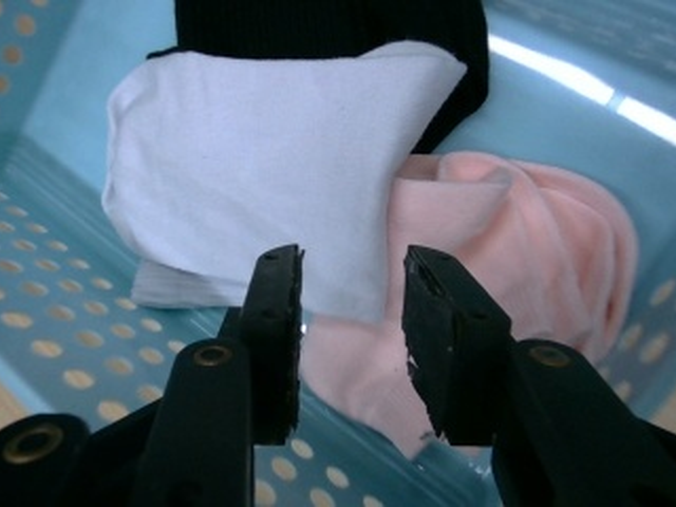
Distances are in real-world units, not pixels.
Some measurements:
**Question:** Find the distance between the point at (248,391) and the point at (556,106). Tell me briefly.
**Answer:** 14.6 centimeters

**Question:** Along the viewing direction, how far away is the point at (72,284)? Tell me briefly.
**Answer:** 17.2 centimeters from the camera.

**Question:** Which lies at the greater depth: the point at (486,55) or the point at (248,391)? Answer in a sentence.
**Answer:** The point at (486,55), it's more distant.

